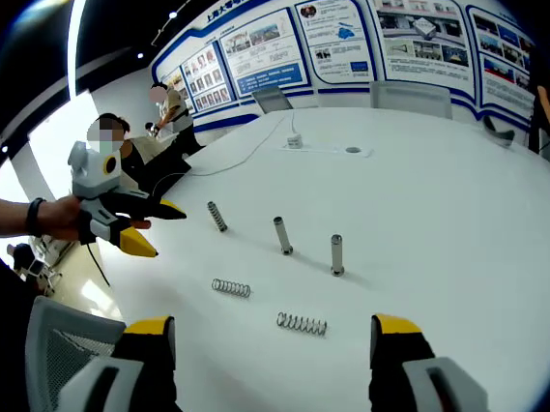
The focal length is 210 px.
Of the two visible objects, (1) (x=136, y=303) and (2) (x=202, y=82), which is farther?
(2) (x=202, y=82)

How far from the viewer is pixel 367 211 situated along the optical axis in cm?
29.4

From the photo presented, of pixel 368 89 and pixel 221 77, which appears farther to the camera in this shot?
pixel 221 77

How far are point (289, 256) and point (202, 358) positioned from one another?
0.556 ft

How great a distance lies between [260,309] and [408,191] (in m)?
0.305

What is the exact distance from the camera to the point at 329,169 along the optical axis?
0.425 meters

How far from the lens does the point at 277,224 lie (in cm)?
23.7

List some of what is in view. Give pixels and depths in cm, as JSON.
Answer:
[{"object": "loose springs", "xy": [231, 289], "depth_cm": 23.3}]

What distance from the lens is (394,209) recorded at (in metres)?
0.280

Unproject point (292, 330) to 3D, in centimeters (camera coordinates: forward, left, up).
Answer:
(17.9, -1.8, -12.6)

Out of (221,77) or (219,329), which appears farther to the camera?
(221,77)

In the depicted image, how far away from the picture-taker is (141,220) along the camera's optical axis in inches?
10.33

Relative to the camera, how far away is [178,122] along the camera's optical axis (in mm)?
2132

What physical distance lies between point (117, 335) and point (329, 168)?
1.676 ft

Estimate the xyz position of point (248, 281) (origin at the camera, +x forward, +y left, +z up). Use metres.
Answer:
(0.244, 0.033, -0.096)

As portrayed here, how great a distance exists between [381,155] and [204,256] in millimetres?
437

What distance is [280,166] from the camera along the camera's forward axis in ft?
1.615

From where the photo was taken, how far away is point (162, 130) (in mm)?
2187
